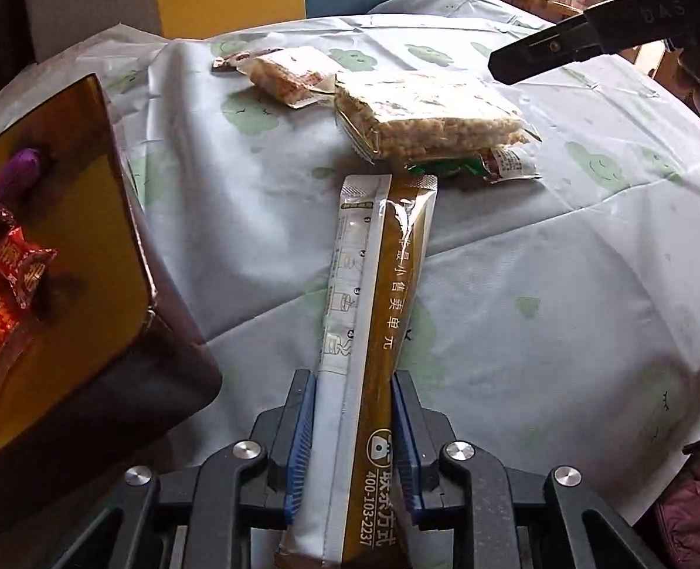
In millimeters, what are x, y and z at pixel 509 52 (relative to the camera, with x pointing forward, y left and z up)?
(137, -78, 114)

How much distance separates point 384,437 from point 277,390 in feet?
0.148

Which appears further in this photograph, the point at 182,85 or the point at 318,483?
the point at 182,85

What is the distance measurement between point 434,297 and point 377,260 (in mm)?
32

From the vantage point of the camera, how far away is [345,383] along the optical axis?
0.115m

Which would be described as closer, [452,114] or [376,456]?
[376,456]

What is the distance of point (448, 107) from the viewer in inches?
6.69

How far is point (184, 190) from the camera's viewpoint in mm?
185

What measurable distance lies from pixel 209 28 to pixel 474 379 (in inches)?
38.25

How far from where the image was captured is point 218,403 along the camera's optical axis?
0.126 metres

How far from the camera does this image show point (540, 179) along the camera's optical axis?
0.675 feet

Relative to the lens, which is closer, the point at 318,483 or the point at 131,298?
the point at 318,483

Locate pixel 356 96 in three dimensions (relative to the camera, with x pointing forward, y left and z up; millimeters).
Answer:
(170, -4, 97)

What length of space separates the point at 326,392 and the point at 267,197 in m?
0.109

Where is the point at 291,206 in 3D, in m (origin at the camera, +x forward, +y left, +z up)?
(0.176, 0.029, 0.039)

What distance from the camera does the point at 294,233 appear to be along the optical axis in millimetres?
166

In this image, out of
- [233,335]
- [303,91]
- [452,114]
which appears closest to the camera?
[233,335]

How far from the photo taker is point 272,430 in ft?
0.284

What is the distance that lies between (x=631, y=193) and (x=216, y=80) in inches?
13.68

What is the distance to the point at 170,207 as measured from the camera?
18.0 cm

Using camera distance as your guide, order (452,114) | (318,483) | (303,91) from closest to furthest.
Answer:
(318,483) < (452,114) < (303,91)

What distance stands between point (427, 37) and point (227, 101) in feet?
0.906

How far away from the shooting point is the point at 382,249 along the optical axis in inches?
5.50
